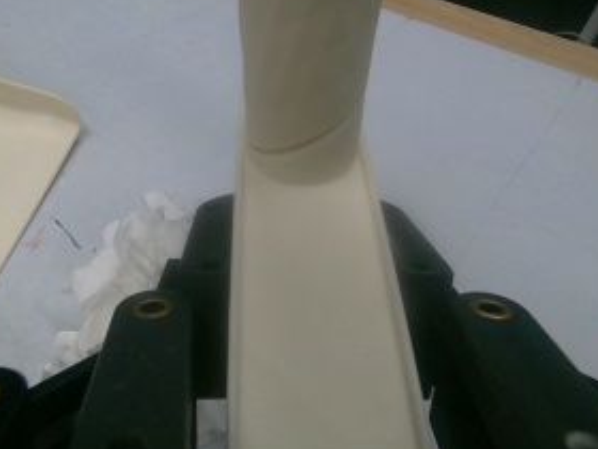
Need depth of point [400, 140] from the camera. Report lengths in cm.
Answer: ~24.8 centimetres
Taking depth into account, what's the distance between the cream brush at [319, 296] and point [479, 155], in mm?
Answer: ~195 millimetres
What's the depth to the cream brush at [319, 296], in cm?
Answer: ~7.8 centimetres
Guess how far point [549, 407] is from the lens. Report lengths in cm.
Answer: ~5.6 centimetres
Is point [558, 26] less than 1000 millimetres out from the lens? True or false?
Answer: False
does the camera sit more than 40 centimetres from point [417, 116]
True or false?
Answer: False
